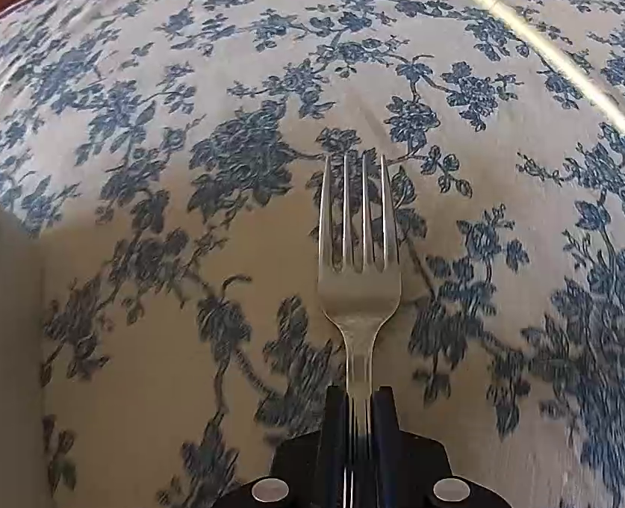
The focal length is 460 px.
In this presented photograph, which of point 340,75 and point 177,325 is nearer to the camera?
point 177,325

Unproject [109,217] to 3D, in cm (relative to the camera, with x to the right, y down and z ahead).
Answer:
(-9.3, -1.8, 19.4)

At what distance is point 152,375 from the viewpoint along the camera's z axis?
0.488 feet

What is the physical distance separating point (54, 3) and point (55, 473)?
514 millimetres

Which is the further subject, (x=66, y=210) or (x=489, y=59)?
(x=489, y=59)

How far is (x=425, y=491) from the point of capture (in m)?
0.076

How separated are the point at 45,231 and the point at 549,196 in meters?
0.228

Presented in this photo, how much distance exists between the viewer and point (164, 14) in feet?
1.036

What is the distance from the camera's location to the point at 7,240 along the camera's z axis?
6.15 inches

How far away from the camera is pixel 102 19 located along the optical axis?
340 millimetres

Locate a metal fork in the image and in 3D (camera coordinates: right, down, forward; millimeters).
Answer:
[360,291], at (16, 12, 151)

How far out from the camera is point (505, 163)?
18.1 centimetres

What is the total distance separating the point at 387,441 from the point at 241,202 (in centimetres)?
12.1

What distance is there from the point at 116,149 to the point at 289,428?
169 millimetres

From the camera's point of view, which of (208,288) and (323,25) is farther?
(323,25)

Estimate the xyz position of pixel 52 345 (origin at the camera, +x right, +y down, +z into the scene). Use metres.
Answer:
(-0.105, 0.034, 0.161)

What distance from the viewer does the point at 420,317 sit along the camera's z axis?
0.147m

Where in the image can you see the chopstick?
(545, 47)

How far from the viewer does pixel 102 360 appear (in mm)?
155
